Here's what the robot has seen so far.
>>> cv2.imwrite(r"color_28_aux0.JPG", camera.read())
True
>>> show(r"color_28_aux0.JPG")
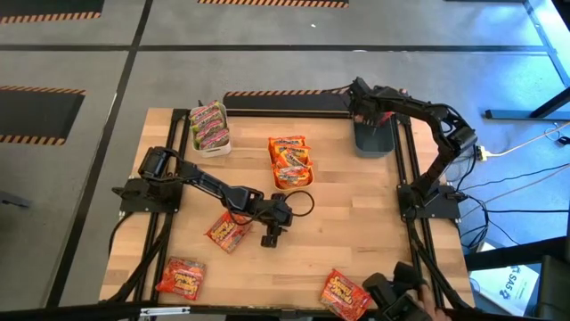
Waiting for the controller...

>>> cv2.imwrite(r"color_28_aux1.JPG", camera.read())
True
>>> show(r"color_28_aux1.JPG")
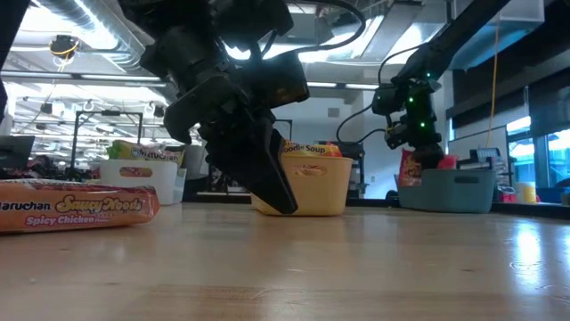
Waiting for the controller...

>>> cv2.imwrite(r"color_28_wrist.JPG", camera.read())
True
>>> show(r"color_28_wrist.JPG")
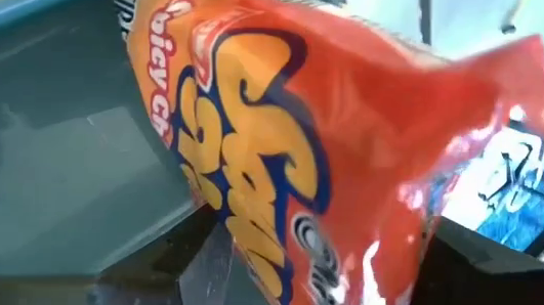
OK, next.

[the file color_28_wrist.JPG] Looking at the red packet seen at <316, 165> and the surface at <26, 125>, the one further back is the surface at <26, 125>.
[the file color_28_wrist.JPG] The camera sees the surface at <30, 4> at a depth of 114 mm.
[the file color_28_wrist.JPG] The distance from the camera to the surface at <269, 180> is 72 mm.
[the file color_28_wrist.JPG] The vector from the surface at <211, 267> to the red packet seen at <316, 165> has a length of 38 mm.
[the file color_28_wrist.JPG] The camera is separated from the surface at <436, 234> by 72 mm.
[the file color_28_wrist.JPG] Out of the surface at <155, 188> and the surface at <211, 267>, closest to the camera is the surface at <211, 267>.
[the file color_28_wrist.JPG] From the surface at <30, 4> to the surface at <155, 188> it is 96 mm.
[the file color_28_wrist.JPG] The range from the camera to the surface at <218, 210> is 89 mm.
